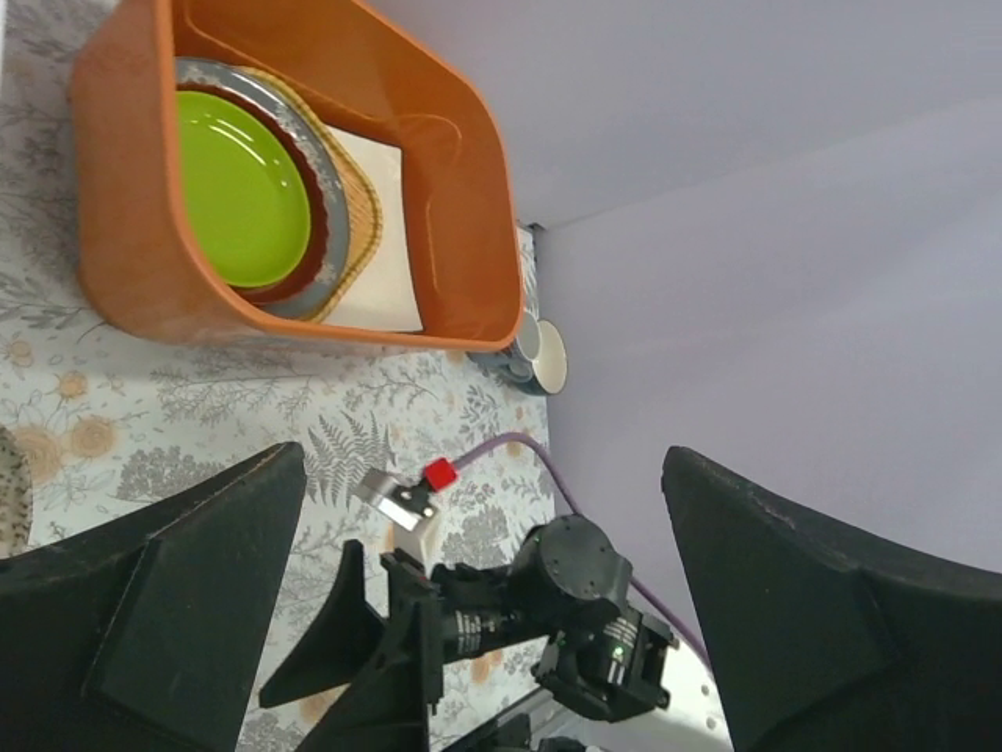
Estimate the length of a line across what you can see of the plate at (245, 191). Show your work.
Physical size ≈ 14.3 cm
Edges: (234, 106), (258, 286)
Size in the image = √((258 − 234)² + (286 − 106)²) = 182 px
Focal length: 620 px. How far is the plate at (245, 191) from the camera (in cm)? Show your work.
Distance from the camera = focal length × physical size ÷ size in the image = 620 × 14.3 ÷ 182 = 48.7 cm
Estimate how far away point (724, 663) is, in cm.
11.2
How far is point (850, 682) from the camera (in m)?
0.073
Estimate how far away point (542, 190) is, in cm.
94.8
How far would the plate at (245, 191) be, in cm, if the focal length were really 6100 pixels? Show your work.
Distance from the camera = focal length × physical size ÷ size in the image = 6100 × 14.3 ÷ 182 = 479.3 cm
